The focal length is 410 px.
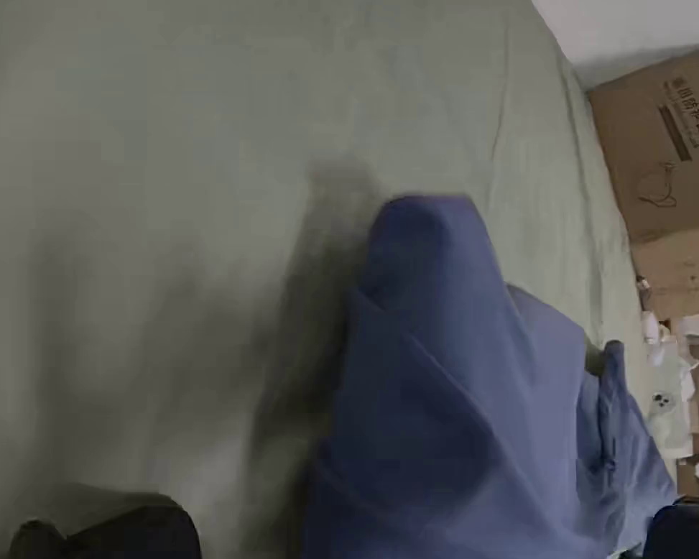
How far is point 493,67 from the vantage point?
33.9 cm

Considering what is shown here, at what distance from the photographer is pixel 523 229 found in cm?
27.1

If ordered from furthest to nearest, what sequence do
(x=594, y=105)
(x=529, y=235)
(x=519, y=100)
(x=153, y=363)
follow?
(x=594, y=105) → (x=519, y=100) → (x=529, y=235) → (x=153, y=363)

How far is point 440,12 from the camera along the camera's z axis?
0.28 meters

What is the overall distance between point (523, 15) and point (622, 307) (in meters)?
0.54

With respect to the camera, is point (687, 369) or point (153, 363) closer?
point (153, 363)

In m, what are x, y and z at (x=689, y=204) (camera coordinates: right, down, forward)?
(0.751, -0.196, 0.696)

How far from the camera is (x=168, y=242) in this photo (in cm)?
10.0

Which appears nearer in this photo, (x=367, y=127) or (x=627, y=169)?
(x=367, y=127)

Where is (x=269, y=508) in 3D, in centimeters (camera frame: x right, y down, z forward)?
(-2.4, 6.0, 9.8)

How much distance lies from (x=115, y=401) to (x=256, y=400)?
0.04 meters

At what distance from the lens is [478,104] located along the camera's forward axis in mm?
276

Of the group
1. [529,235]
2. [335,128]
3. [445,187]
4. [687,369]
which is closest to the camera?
[335,128]

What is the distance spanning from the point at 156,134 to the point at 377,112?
106mm

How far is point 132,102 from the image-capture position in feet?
0.33

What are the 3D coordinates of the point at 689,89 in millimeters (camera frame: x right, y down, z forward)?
(887, -563, 776)

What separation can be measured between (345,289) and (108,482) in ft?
0.30

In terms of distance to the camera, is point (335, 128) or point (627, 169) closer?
point (335, 128)

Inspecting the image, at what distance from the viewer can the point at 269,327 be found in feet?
0.38

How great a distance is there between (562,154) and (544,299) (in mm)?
273

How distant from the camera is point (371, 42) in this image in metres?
0.20

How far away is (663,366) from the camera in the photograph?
28.47 inches

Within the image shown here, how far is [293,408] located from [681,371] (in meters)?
0.99
